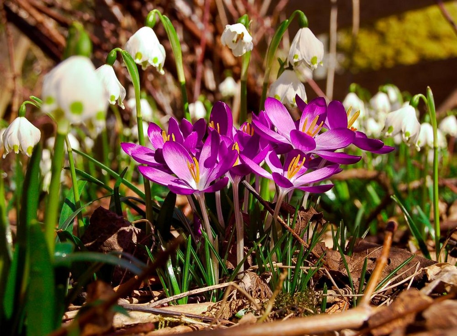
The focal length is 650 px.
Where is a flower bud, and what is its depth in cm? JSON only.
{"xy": [74, 91], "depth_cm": 25.0}
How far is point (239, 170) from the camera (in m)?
0.336
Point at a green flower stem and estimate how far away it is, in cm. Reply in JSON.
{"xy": [139, 124], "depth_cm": 36.7}
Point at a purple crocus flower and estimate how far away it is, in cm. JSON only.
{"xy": [306, 131], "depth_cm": 36.6}
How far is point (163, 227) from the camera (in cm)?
38.7
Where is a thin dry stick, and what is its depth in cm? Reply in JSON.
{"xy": [189, 293], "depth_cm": 33.9}
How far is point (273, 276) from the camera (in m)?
0.344
